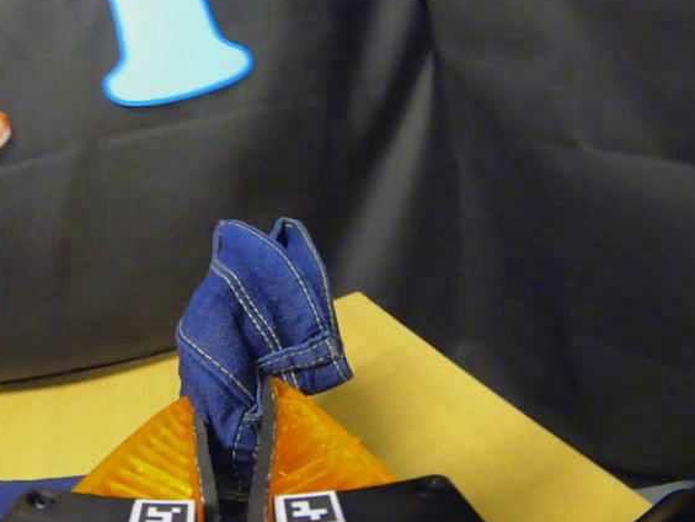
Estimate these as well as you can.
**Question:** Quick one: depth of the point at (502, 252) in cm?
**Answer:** Around 65.6 cm

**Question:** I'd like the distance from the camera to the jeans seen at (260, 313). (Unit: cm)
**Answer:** Around 16.3 cm

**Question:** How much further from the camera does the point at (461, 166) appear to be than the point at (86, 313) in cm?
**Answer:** Around 21.7 cm

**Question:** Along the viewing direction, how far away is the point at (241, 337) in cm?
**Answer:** Around 15.6 cm

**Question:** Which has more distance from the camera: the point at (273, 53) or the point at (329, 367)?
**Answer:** The point at (273, 53)

